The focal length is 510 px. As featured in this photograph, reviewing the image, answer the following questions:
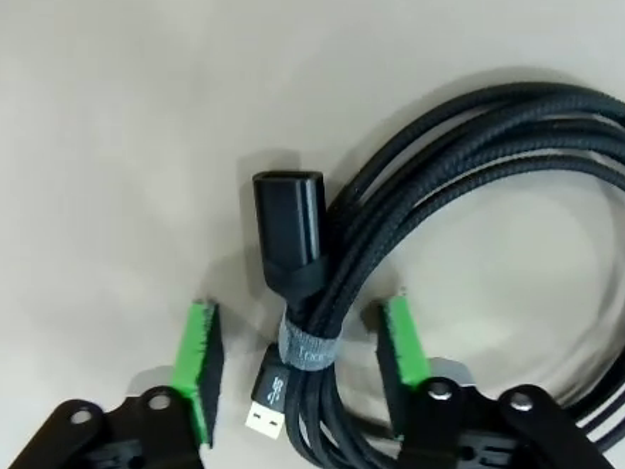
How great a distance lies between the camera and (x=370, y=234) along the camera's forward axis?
0.130 metres

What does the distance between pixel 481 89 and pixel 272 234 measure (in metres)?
0.065

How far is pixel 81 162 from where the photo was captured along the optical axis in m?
0.126

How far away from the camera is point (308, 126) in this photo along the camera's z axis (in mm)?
128

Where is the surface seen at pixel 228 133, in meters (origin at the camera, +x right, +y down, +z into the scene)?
(-0.021, -0.025, 0.127)

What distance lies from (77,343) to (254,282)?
0.063 m

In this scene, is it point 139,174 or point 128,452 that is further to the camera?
point 139,174

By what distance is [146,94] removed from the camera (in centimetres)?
12.0

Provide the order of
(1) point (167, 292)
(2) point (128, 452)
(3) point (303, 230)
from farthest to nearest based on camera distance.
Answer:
(1) point (167, 292), (3) point (303, 230), (2) point (128, 452)

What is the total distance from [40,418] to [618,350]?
22.7cm

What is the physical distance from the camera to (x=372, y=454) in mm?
167

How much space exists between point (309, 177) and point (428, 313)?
0.065 metres

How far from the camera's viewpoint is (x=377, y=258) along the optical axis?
133mm

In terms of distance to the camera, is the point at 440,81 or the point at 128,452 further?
the point at 440,81

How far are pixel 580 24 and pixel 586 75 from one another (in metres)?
0.015

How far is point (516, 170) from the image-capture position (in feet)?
0.430

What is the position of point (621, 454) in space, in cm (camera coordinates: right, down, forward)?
(16.1, 11.7, 21.9)

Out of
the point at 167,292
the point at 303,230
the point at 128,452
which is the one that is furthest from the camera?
the point at 167,292

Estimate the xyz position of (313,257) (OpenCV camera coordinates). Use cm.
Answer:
(0.0, 0.6, 12.7)

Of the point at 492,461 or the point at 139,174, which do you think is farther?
the point at 139,174

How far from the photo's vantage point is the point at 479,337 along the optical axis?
0.166m

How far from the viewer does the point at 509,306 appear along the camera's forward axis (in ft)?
0.529

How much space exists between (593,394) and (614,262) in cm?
6.0
